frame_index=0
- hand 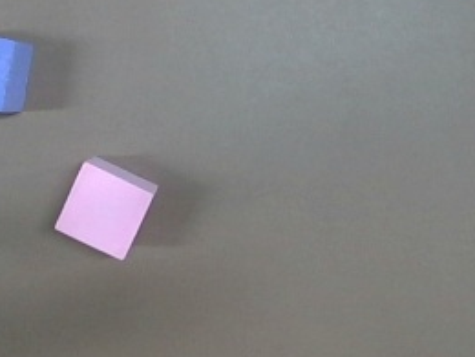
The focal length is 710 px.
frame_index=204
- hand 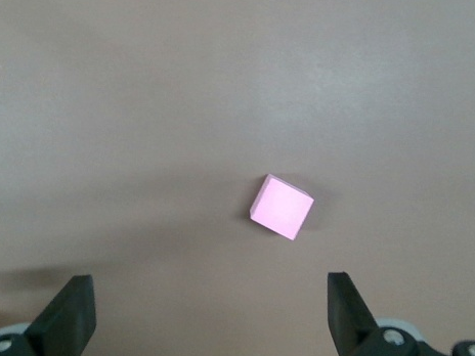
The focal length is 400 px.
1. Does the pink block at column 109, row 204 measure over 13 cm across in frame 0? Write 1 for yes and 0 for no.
0
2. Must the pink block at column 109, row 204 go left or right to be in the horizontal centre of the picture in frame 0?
right
